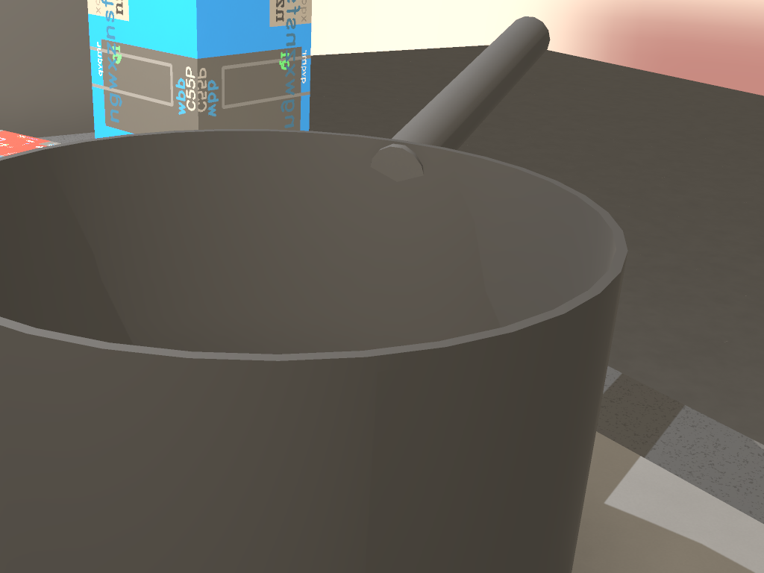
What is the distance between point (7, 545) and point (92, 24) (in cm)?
28.3

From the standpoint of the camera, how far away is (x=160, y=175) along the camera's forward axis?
1.219ft

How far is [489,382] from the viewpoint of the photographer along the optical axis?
21.8 cm

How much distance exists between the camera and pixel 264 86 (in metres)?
0.444

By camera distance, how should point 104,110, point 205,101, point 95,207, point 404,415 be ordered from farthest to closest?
1. point 104,110
2. point 205,101
3. point 95,207
4. point 404,415

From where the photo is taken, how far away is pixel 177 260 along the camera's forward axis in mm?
386

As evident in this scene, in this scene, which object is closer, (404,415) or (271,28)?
(404,415)

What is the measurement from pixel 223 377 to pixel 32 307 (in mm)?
173

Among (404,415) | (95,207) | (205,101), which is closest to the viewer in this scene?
(404,415)

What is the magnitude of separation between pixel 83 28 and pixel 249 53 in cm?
45.1

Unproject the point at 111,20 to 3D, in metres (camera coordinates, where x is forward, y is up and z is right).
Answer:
(0.440, 0.115, -0.117)

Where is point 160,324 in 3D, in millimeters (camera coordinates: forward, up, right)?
(391, -15, -85)

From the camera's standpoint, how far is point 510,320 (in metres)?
0.359

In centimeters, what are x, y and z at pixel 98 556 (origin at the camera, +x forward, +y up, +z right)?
(22.0, -5.9, -6.1)

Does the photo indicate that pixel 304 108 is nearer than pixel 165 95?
No

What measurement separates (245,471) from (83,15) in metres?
0.702

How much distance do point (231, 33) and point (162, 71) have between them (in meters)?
0.034

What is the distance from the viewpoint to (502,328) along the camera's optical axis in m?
0.217

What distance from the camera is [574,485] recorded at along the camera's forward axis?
267mm

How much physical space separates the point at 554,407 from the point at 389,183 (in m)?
0.161

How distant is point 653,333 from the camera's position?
7.312 ft

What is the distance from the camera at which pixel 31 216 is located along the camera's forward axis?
0.339m

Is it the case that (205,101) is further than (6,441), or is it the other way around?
(205,101)
